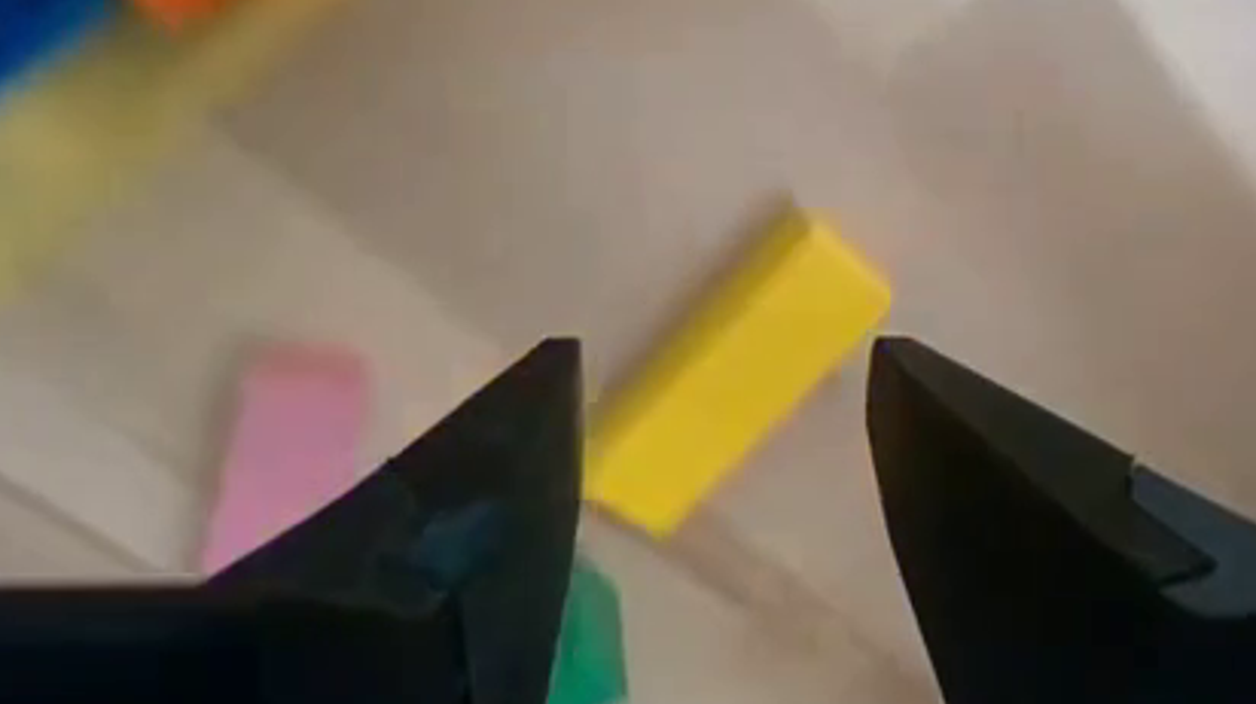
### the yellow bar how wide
2.8 centimetres.

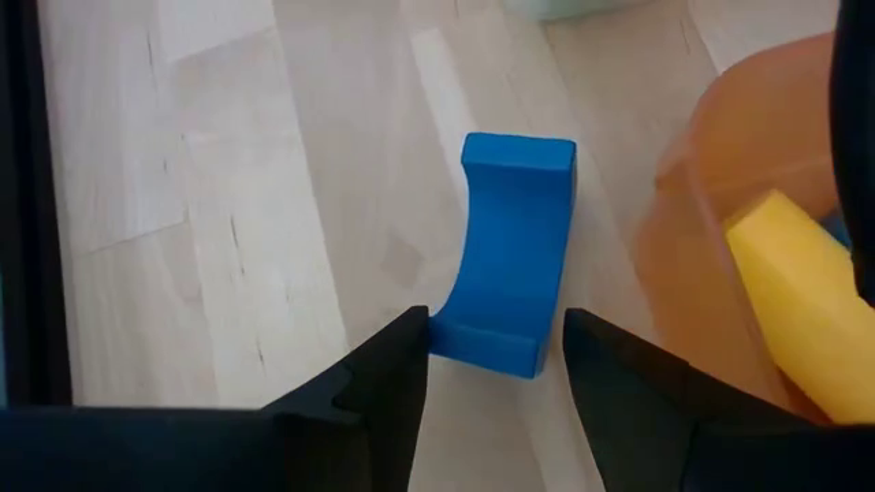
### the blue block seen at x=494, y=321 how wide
2.5 centimetres.

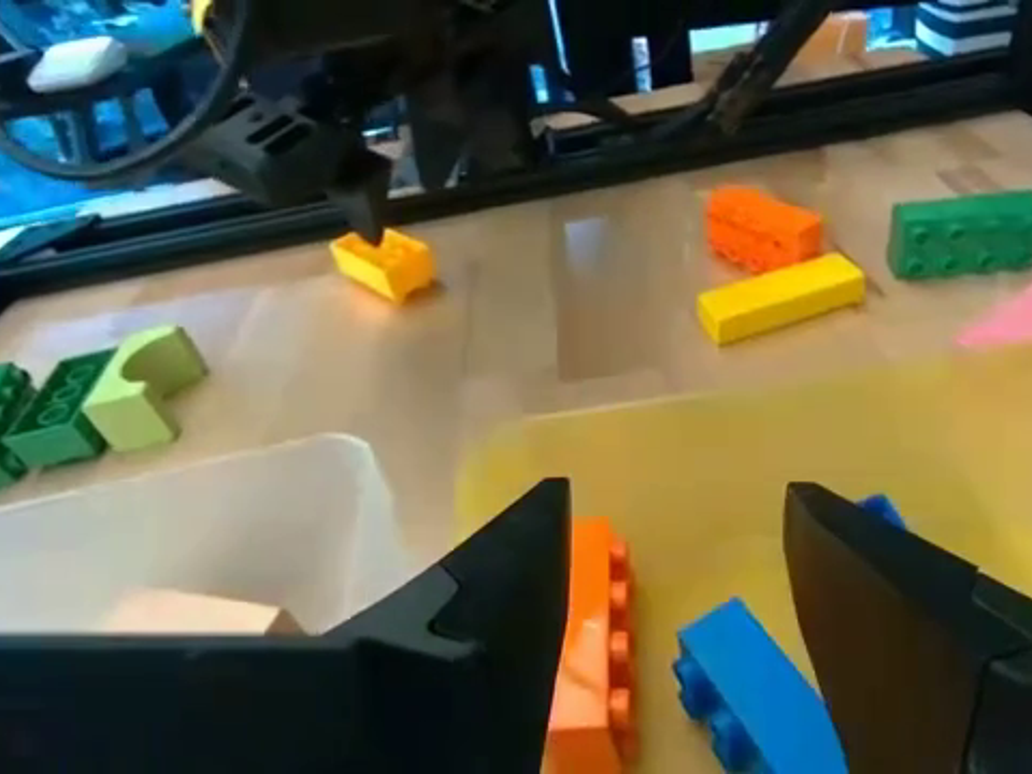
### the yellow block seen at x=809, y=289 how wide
2.6 centimetres.

